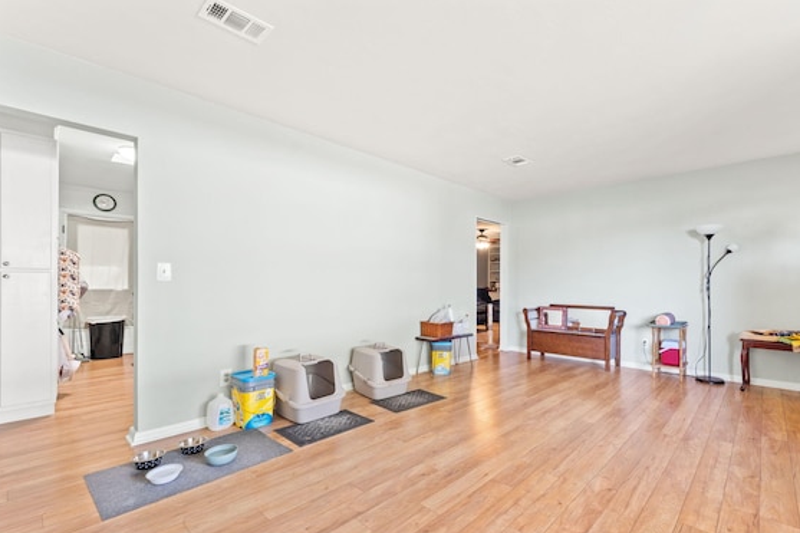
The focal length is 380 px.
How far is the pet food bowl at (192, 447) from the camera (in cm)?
241.8
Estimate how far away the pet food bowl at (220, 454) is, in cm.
228.1
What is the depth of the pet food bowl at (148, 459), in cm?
222.5
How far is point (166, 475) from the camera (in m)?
2.06
